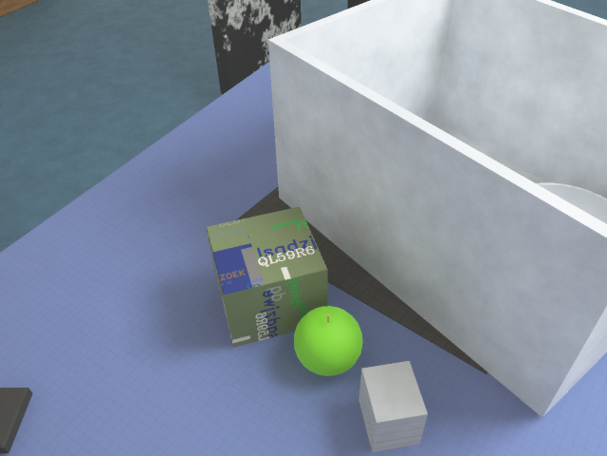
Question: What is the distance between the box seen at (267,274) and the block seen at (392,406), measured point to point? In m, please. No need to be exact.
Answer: About 0.16 m apart.

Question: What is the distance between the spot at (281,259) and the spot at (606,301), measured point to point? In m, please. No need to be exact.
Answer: About 0.28 m apart.

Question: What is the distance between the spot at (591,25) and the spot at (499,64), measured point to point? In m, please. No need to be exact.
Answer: About 0.13 m apart.

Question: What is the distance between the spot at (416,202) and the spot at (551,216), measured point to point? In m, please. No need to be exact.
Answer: About 0.14 m apart.

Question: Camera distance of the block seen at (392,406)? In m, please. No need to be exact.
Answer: It's about 0.47 m away.

